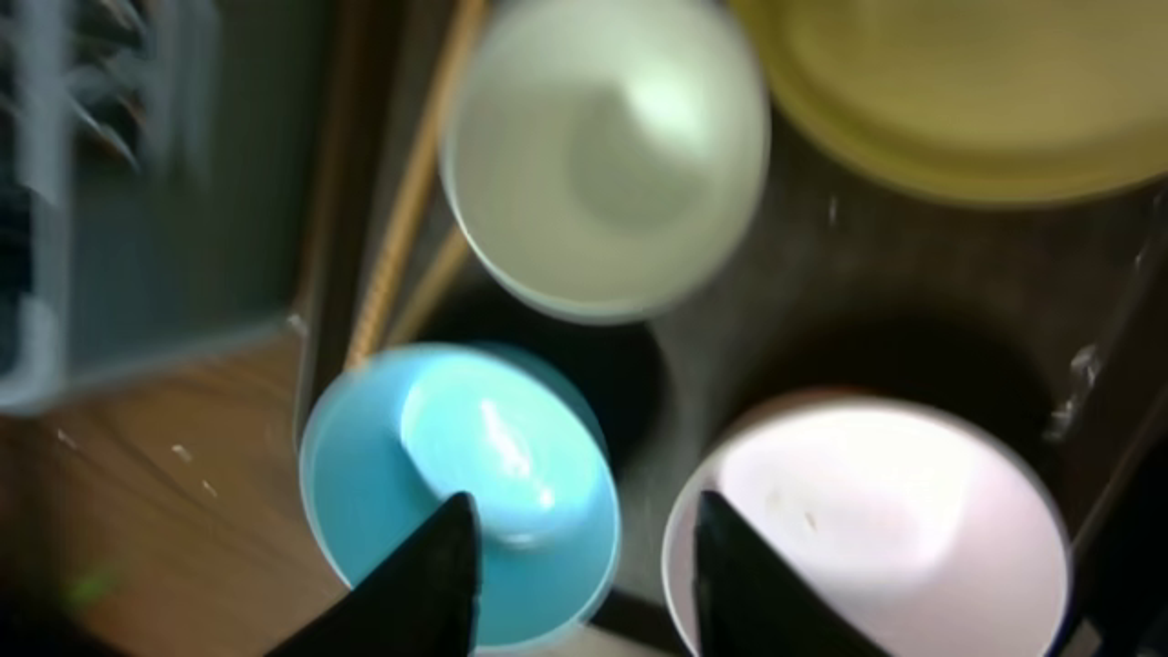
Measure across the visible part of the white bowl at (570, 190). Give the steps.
Physical size ~ 7.9 cm
Opposite edges: (442, 161), (767, 161)
Size in pixels = 767 - 442 = 325 px
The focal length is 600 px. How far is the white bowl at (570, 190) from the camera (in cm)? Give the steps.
Depth = focal length * physical size / size in pixels = 600 * 7.9 / 325 = 14.6 cm
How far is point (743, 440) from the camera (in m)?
0.189
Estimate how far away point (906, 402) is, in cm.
21.8
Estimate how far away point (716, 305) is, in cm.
22.4
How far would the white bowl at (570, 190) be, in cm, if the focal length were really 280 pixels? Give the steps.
Depth = focal length * physical size / size in pixels = 280 * 7.9 / 325 = 6.8 cm
